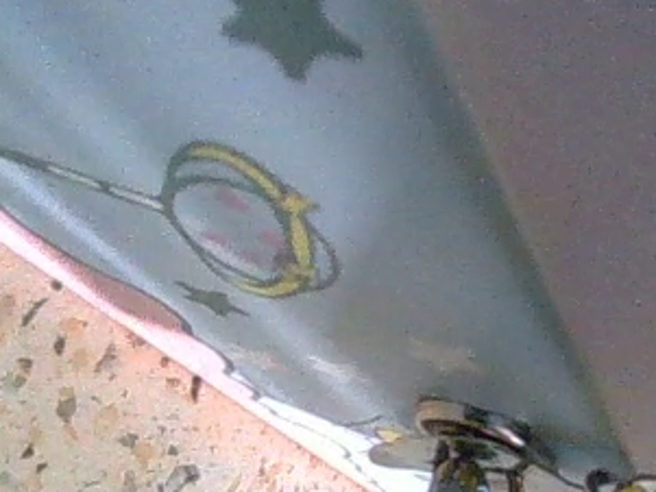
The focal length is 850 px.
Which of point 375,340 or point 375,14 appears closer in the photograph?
point 375,14

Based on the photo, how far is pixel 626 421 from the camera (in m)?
0.06

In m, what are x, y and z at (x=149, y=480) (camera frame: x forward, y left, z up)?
(0.107, 0.022, -0.029)

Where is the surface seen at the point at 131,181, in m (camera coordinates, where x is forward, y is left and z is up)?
(0.063, 0.014, 0.004)

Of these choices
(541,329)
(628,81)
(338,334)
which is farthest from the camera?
(338,334)

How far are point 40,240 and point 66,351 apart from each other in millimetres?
16

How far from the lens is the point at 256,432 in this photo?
124 mm

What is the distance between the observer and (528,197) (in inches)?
1.64

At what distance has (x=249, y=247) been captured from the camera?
0.213 feet

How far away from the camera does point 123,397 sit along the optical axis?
0.10 metres

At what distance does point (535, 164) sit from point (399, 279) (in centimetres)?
2.0

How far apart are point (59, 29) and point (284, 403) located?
68 millimetres

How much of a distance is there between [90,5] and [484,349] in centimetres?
3.4

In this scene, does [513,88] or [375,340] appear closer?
[513,88]

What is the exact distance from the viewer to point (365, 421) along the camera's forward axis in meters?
0.10

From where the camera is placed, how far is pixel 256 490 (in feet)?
0.41

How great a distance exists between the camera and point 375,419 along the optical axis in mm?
94

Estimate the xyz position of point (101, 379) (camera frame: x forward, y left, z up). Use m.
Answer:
(0.099, 0.025, -0.015)

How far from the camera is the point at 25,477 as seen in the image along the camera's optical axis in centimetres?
9.2

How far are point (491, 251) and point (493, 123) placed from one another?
11 millimetres

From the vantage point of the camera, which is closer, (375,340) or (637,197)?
(637,197)

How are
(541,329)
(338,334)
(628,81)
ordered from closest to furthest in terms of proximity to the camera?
(628,81)
(541,329)
(338,334)
